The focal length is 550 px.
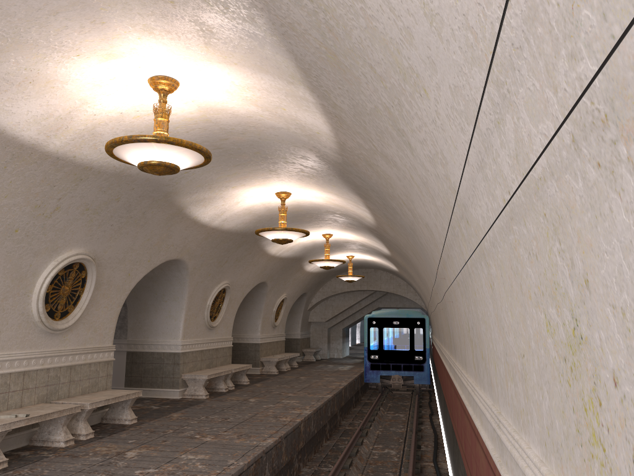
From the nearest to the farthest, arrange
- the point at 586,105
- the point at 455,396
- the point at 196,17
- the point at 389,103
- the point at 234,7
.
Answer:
1. the point at 586,105
2. the point at 389,103
3. the point at 234,7
4. the point at 196,17
5. the point at 455,396

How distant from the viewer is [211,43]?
14.8ft

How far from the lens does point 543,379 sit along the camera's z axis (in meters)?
1.57

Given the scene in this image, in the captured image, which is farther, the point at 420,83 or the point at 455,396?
the point at 455,396

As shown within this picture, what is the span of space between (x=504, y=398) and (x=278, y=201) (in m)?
8.66

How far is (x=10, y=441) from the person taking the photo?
23.0 feet

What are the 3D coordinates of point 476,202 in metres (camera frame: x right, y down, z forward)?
(0.60, -0.13, 2.08)

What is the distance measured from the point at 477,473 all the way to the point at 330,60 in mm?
3080

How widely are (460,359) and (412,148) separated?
2.92 meters

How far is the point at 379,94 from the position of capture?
10.0ft

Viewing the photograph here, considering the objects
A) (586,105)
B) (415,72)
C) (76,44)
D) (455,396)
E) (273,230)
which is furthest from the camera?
(273,230)

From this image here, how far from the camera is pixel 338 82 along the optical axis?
3.72 m

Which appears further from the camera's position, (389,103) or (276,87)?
(276,87)

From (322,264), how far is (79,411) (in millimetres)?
7978

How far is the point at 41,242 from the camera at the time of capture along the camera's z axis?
7106 mm

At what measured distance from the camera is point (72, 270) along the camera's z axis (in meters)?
8.36

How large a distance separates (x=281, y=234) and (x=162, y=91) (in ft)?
15.2

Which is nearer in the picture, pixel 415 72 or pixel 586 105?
pixel 586 105

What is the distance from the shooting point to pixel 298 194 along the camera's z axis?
10.2 metres

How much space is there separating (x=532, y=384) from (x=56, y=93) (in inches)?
203

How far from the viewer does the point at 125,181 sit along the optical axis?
24.8ft

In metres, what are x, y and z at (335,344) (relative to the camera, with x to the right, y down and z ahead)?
(0.90, 5.12, 26.30)

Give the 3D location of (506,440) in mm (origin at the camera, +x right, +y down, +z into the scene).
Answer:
(797, 854, 2314)
